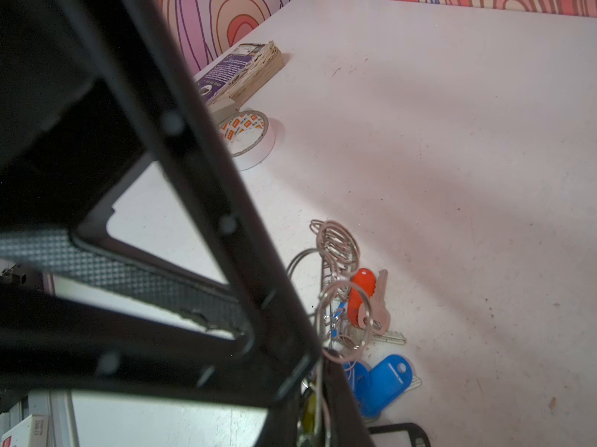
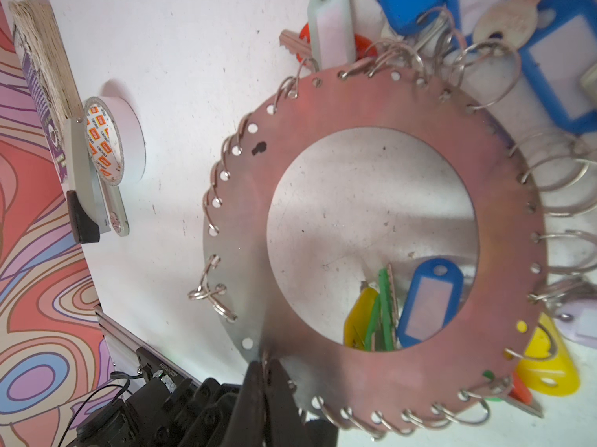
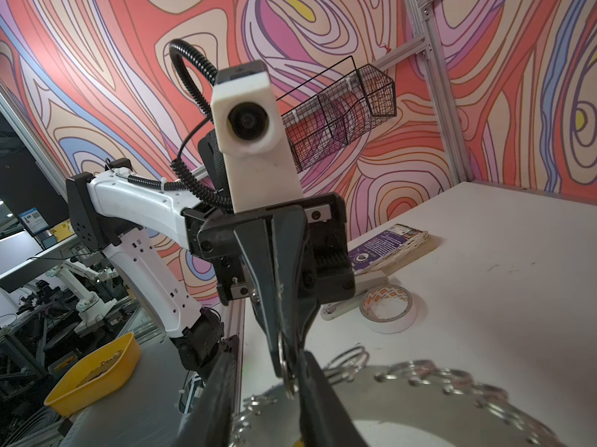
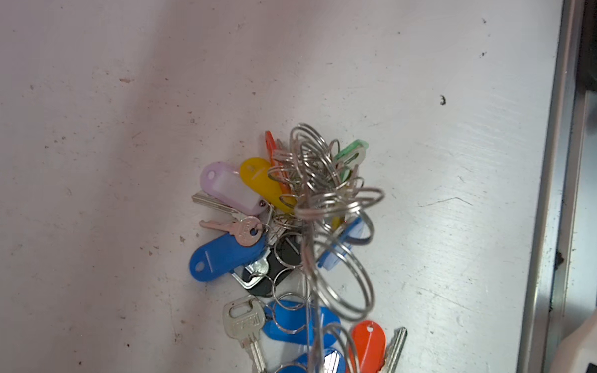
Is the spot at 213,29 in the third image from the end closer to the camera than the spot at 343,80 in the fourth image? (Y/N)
Y
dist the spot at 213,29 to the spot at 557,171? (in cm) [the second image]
20
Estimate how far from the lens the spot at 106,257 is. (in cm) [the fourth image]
22
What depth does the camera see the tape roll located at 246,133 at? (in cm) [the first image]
37
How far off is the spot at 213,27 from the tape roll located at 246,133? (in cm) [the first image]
37
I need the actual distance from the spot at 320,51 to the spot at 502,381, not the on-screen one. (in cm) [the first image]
49
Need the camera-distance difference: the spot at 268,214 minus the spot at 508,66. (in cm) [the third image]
-43
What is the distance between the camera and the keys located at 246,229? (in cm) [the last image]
21
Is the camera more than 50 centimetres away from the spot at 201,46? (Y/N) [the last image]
N
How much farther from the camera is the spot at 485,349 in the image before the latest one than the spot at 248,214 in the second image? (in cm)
27
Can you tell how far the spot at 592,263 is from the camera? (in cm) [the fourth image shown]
20
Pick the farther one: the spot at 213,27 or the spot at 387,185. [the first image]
spot at 213,27
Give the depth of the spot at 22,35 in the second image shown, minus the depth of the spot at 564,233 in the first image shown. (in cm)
8
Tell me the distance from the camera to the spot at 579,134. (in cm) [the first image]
23
